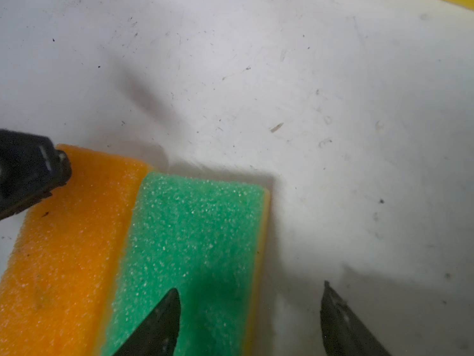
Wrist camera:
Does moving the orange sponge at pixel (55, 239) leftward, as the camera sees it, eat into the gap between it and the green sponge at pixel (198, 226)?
No.

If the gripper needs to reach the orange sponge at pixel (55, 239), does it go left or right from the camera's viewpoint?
Left.

